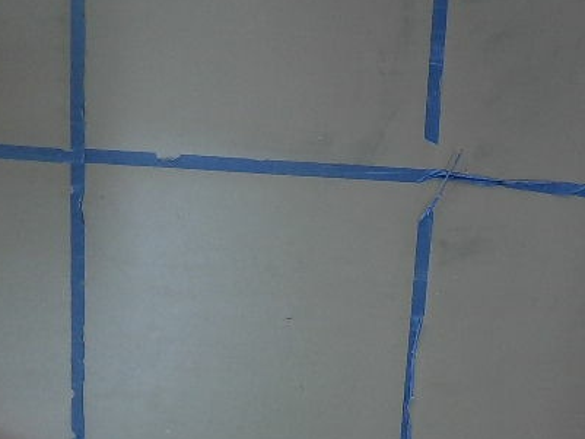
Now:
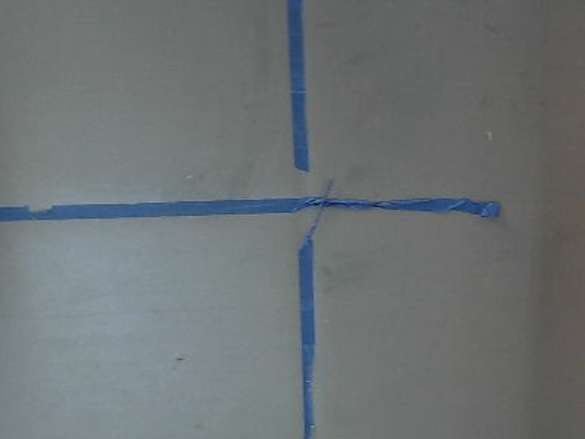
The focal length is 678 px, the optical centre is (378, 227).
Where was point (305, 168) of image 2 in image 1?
[434, 140]
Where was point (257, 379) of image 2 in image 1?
[362, 346]
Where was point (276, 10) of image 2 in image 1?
out of view
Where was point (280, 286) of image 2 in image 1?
[396, 255]
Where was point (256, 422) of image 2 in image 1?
[355, 388]
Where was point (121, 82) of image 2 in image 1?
[264, 38]
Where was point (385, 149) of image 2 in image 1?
[515, 128]
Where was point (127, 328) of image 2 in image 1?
[240, 284]
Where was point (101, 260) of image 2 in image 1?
[222, 213]
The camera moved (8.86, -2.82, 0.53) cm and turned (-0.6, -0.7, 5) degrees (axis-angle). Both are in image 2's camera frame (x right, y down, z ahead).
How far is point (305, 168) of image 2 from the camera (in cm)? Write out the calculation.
Match in image 1: (434, 140)
Lens distortion: small
Corrected for the turn = (434, 140) rotated by (0.6, 0.7, -5) degrees = (434, 128)
Disparity in x = 434 - 305 = 129 px
Pixels from centre = 434 - 378 = 56 px
Depth = (focal length · move right - pixels from centre · move ahead) / disparity = (678 · 8.86 - 56 · 0.53) / 129 = (6007.08 - 29.68) / 129 = 5977.4 / 129 = 46.3 cm
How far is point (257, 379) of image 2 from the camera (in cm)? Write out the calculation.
Match in image 1: (362, 346)
Lens distortion: small
Corrected for the turn = (362, 346) rotated by (0.6, 0.7, -5) degrees = (380, 339)
Disparity in x = 380 - 257 = 123 px
Pixels from centre = 380 - 378 = 2 px
Depth = (focal length · move right - pixels from centre · move ahead) / disparity = (678 · 8.86 - 2 · 0.53) / 123 = (6007.08 - 1.06) / 123 = 6006.02 / 123 = 48.8 cm
